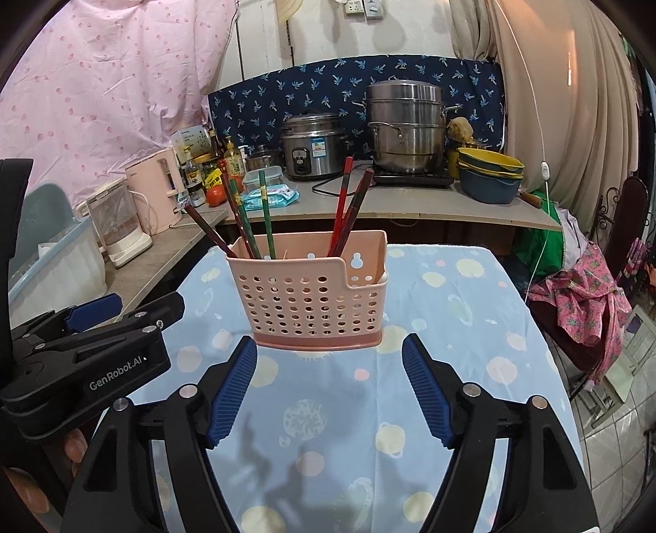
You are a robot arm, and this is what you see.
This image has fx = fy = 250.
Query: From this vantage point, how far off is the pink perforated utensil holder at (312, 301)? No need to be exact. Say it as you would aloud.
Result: Twenty-nine centimetres.
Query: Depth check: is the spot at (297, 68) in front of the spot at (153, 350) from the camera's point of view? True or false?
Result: False.
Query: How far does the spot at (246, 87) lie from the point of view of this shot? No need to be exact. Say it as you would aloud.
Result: Ninety-four centimetres.
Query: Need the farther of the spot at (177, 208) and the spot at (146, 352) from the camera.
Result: The spot at (177, 208).
